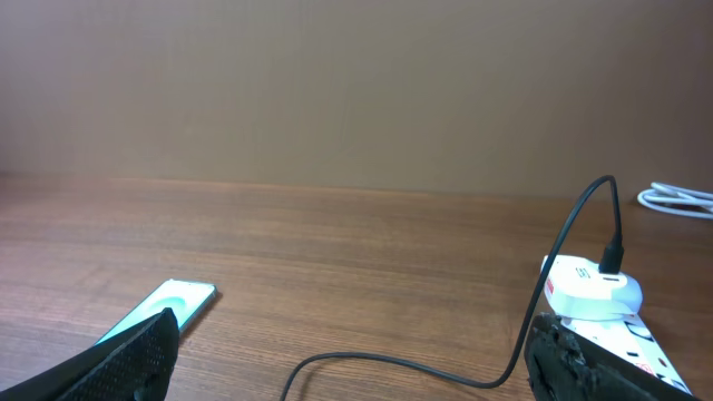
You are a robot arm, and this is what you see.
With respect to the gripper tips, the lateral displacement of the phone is eighteen centimetres left.
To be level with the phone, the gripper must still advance twenty-three centimetres.
